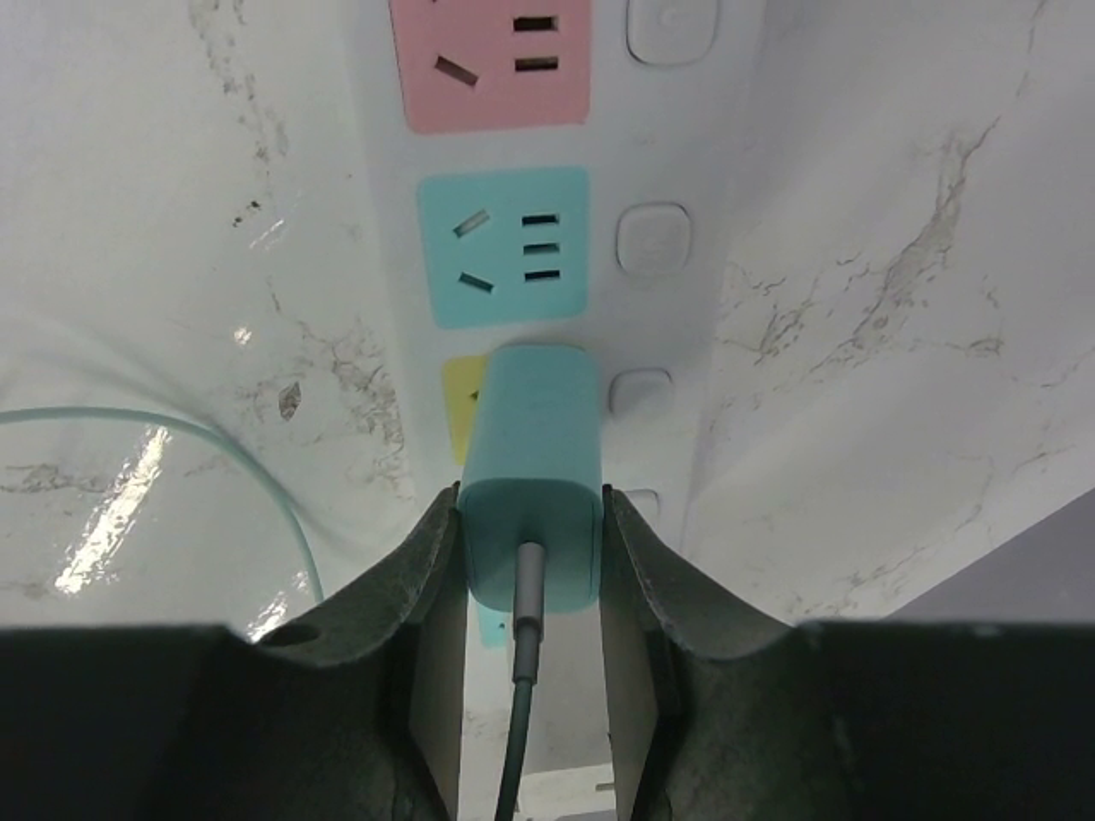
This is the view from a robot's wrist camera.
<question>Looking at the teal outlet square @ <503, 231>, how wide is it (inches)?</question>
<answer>1.6 inches, roughly.</answer>
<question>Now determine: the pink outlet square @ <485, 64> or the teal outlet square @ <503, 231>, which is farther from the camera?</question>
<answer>I think the teal outlet square.</answer>
